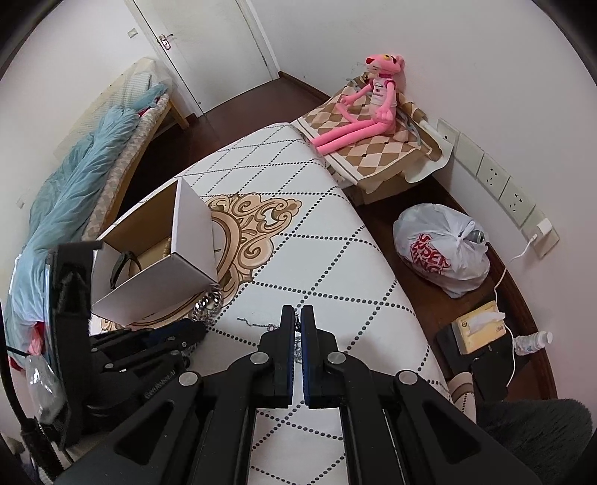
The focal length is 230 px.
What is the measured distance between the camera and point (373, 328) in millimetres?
170

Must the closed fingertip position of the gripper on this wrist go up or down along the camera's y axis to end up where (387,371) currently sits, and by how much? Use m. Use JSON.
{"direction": "down", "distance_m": 0.053}

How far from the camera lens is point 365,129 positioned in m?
0.616

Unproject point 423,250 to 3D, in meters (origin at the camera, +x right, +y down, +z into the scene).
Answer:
(0.286, -0.009, 0.465)

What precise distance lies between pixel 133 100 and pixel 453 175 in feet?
7.827

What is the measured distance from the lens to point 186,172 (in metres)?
0.388

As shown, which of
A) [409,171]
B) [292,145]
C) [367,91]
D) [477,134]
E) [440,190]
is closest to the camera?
[292,145]

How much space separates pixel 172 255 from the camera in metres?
0.178

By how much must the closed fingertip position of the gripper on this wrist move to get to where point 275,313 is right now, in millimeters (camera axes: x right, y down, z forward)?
(-20, 17, 73)

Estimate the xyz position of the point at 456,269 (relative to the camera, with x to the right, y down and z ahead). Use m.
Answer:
(0.358, 0.036, 0.425)

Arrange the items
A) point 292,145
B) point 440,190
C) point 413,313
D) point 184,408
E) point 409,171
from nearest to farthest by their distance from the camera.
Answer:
point 184,408 < point 413,313 < point 292,145 < point 409,171 < point 440,190

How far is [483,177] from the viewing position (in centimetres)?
41.3

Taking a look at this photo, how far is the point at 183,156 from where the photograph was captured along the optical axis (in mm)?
1484

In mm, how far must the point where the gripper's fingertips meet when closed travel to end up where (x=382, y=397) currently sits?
72

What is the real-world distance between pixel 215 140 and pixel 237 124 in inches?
8.38

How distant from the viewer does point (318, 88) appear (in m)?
1.236

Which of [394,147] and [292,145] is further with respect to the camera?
[394,147]

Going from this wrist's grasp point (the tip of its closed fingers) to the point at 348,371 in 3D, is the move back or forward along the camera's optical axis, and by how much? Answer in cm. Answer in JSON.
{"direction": "back", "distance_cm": 5.8}

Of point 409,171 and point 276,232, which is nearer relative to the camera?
point 276,232

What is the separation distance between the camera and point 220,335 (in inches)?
8.12

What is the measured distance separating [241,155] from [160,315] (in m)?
0.276

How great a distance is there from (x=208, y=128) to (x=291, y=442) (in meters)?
2.043

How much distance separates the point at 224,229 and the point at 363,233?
16.5 centimetres

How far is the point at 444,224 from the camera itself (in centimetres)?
48.9

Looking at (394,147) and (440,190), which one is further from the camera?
(440,190)

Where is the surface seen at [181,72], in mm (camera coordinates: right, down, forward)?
(-1088, -1713, 1462)

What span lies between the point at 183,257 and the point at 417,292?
0.586 m
